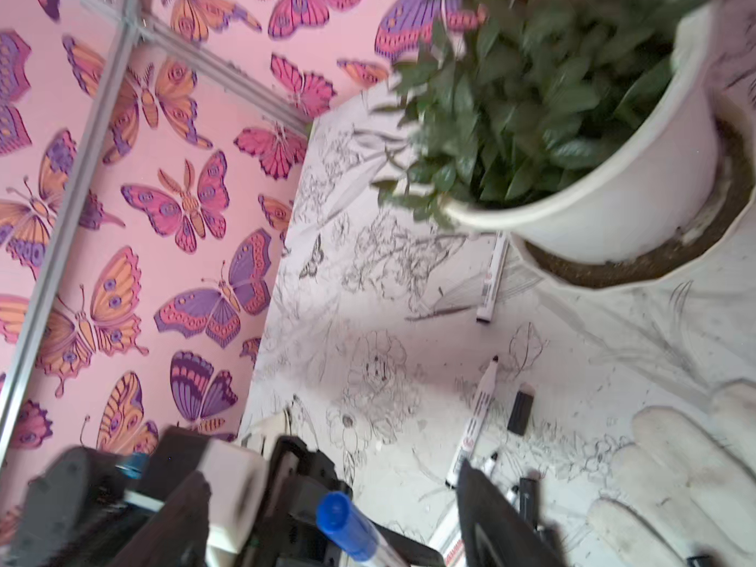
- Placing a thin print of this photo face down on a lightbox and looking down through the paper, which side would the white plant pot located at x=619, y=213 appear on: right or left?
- left
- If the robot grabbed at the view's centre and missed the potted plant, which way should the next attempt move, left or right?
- right
